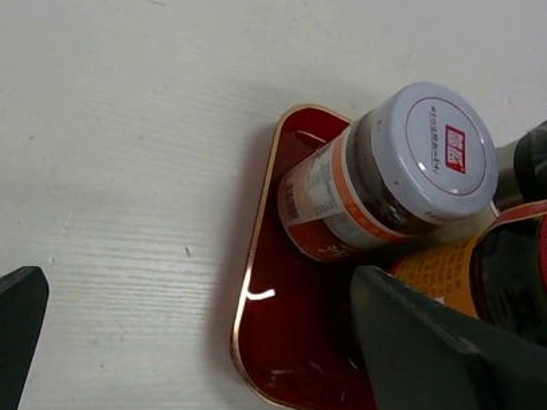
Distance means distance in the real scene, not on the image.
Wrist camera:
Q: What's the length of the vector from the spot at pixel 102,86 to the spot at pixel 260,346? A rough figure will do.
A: 156 millimeters
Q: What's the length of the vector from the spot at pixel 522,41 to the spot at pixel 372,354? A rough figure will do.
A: 434 millimeters
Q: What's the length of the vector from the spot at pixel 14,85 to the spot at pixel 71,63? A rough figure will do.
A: 32 millimeters
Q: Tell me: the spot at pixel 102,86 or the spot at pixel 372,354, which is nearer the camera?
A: the spot at pixel 372,354
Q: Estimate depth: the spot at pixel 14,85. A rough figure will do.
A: 243 millimeters
